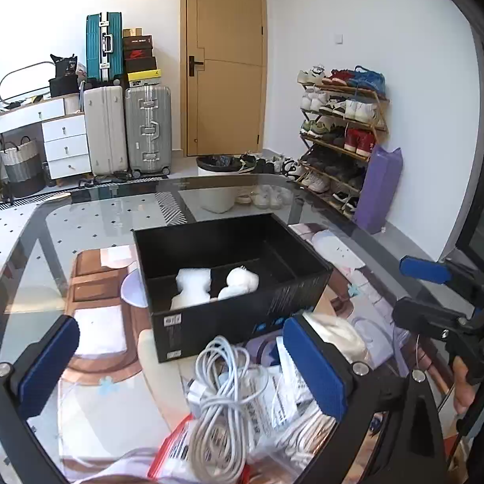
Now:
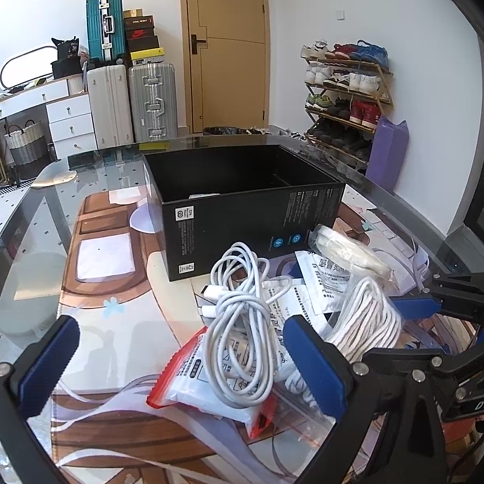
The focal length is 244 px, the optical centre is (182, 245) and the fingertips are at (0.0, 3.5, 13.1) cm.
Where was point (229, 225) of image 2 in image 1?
[214, 319]
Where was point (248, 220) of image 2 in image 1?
[232, 314]
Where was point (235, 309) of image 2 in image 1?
[215, 411]
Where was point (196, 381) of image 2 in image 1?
[185, 463]
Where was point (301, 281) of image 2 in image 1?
[279, 369]
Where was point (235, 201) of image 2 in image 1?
[221, 305]
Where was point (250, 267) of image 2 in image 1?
[231, 367]
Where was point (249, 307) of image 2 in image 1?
[228, 408]
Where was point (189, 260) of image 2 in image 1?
[176, 349]
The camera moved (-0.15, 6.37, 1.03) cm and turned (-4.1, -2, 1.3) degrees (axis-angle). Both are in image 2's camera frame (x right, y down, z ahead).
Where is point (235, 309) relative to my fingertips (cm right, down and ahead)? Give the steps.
Same point in image 1: (215, 411)
Lens distortion: too large to triangulate
Depth by eye ≈ 13.0 cm
Right of the camera ≈ 3.0 cm
Down from the camera ≈ 3.6 cm
From the fingertips = (right, down, depth) - fingertips = (3.0, 3.6, 13.0) - (0.0, 3.5, 13.1) = (3.0, 0.1, -0.1) cm
If I closed now, would that point be between the fingertips? maybe
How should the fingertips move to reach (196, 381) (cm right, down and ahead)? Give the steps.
Same point in image 1: (185, 463)
Lens distortion: too large to triangulate
Depth by eye ≈ 11.3 cm
Right of the camera ≈ 0.7 cm
Down from the camera ≈ 7.1 cm
From the fingertips = (right, down, depth) - fingertips = (0.7, 7.1, 11.3) - (0.0, 3.5, 13.1) = (0.7, 3.6, -1.8) cm
If I closed now, would that point be between the fingertips? no
